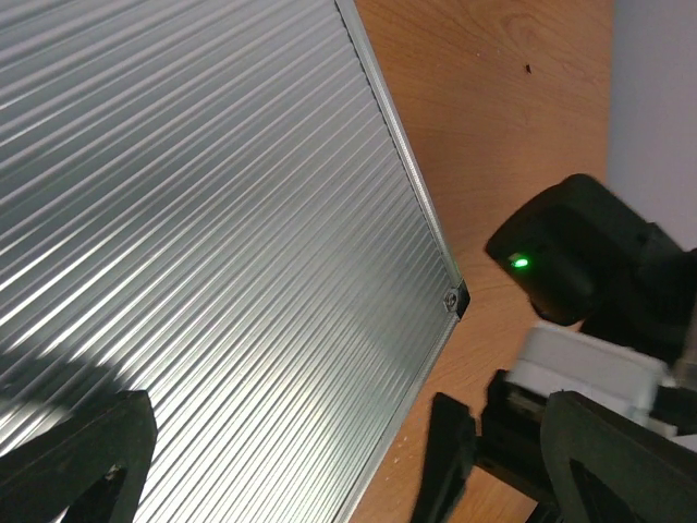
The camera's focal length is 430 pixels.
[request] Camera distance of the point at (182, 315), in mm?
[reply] Roughly 104 mm.
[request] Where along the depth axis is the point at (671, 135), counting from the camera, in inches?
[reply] I'd estimate 24.2 in.
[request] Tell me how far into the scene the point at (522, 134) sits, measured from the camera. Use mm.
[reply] The depth is 393 mm.
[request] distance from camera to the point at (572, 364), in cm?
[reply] Approximately 14.5 cm.
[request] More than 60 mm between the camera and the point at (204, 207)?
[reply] yes
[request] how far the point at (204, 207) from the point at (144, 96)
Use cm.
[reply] Approximately 2.8 cm.
